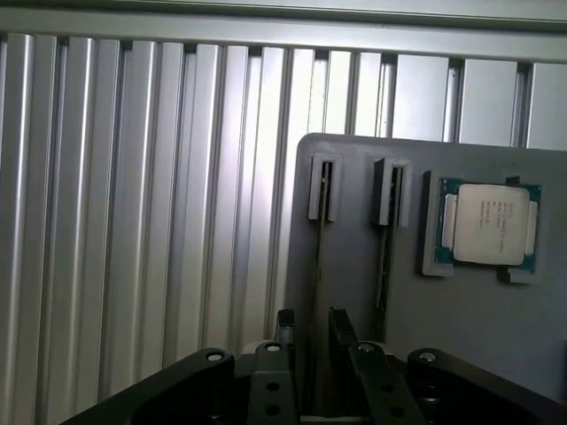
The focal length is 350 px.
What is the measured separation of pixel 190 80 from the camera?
0.708 ft

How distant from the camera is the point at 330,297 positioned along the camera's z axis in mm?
201

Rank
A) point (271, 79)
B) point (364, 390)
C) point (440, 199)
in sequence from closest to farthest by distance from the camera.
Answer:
point (364, 390)
point (440, 199)
point (271, 79)

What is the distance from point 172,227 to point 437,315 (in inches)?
6.50

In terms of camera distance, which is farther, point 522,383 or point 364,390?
point 522,383

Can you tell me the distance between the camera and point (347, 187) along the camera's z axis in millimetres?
200

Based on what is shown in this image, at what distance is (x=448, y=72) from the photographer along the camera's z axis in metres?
0.21

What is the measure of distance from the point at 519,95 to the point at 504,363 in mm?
157

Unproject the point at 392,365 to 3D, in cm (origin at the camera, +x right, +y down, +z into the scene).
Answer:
(3.2, 4.4, 10.3)

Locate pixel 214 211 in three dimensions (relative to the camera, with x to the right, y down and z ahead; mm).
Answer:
(-41, -3, 213)

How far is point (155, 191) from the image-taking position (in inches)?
8.43

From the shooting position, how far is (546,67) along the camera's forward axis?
0.20 m

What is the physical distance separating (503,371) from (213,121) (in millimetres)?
224

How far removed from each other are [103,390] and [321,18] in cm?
26.8

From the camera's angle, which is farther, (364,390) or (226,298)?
(226,298)

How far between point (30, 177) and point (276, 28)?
0.18 meters

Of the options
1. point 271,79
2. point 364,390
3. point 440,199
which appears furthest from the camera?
point 271,79

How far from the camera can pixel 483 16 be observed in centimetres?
20.2

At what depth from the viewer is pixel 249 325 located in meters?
0.21

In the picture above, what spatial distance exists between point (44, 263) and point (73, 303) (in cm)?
3.1

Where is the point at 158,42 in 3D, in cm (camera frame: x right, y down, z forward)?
(-7.7, -10.8, 21.5)

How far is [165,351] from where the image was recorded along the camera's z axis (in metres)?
0.21
